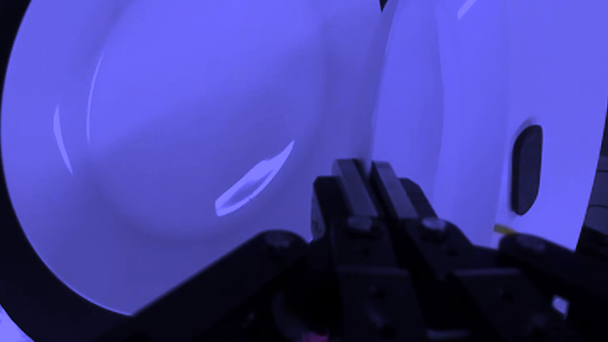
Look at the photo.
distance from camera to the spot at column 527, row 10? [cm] 55.0
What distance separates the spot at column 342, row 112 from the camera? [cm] 37.1
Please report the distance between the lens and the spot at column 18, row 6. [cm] 22.4
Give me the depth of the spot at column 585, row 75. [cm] 70.8
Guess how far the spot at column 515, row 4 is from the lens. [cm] 52.7
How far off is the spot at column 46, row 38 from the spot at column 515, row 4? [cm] 43.7
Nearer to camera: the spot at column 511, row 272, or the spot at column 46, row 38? spot at column 511, row 272
